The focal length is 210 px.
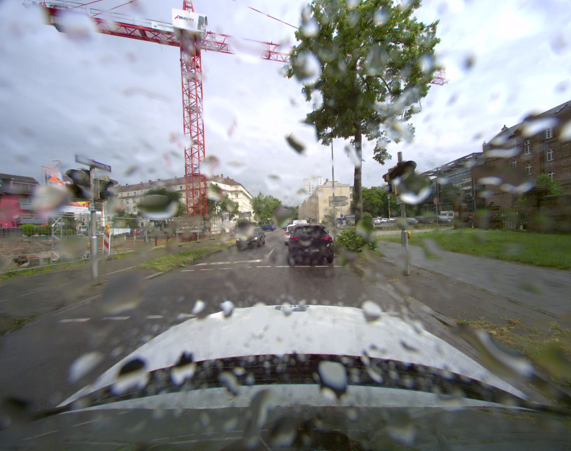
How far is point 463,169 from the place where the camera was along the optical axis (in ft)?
188

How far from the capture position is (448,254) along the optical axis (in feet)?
25.7

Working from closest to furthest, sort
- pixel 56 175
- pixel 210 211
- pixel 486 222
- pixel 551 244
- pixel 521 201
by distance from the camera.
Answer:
pixel 551 244, pixel 56 175, pixel 521 201, pixel 486 222, pixel 210 211

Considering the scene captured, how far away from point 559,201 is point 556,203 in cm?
17

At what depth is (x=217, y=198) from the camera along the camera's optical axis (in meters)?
39.3

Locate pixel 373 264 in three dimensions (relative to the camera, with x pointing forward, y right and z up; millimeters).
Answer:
(7485, 2925, -1388)

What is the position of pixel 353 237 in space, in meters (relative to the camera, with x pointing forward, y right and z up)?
(9.81, 2.94, -0.62)

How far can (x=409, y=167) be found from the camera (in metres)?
5.43

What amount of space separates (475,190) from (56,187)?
7342 centimetres

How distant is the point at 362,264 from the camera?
7.61 meters

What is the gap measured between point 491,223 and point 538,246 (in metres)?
10.9

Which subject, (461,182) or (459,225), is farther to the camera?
(461,182)

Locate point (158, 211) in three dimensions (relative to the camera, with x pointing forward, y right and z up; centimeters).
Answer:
(4227, -2598, 240)

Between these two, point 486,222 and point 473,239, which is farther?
point 486,222

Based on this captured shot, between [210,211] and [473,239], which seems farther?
[210,211]

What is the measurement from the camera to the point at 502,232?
13640 millimetres

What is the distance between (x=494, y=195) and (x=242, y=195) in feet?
233

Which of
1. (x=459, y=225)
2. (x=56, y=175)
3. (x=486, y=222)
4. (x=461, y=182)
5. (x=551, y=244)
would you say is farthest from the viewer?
(x=461, y=182)

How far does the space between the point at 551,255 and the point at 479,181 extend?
63.7m

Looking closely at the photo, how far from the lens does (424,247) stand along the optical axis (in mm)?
10207

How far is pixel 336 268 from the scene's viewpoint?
7811 millimetres

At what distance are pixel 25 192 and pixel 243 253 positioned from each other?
2356 inches

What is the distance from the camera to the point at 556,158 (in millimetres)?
36901
